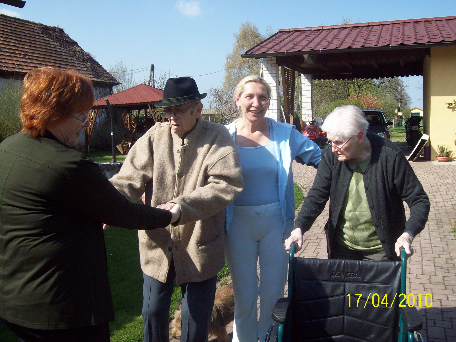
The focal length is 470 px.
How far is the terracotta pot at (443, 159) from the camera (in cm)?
1268.5
